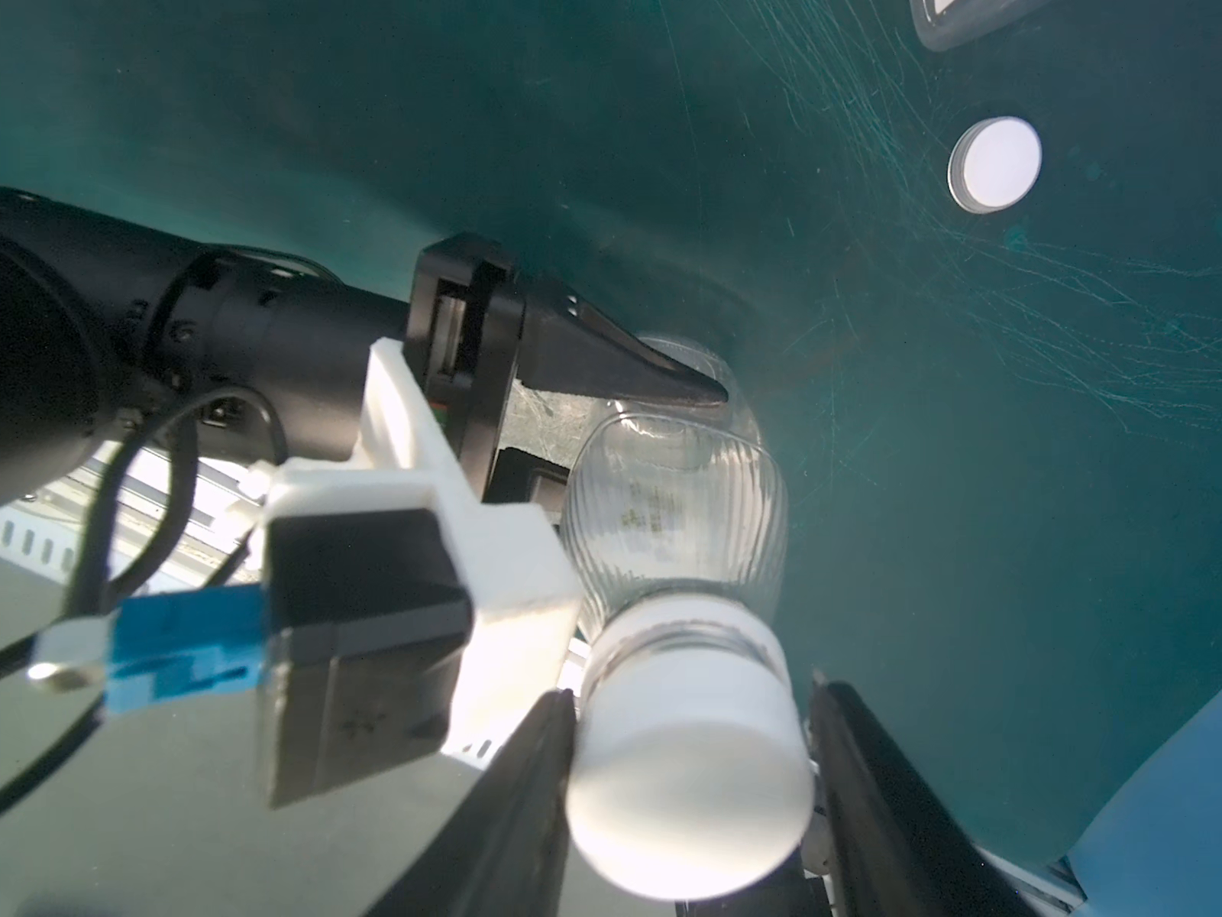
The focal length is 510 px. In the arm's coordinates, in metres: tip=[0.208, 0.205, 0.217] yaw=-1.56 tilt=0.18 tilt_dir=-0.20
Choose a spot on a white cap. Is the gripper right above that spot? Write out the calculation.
White cap: pixel (689, 762)
Going straight down, the gripper lands at: (684, 411)
Gap right in the picture ~ -0.005 m
Gap up in the picture ~ 0.008 m, after correcting for the viewing angle (in raw pixels, the point is below the landing spot)
Picture right, in the arm's axes = (cos(yaw), sin(yaw)) = (cos(-1.56), sin(-1.56)) = (0.011, -1.000)
Picture up, in the arm's axes = (-sin(yaw), cos(yaw)) = (1.000, 0.011)
Move = gap right * picture right + gap up * picture up = -0.005 * (0.011, -1.000) + 0.008 * (1.000, 0.011) = (0.008, 0.005) m
Goal = tip + move = (0.208, 0.205) + (0.008, 0.005) = (0.216, 0.210) m
Distance to move = sqrt(0.008**2 + 0.005**2) = 0.009 m
Lined up (within 0.02 m)? 0.009 < 0.02, so yes
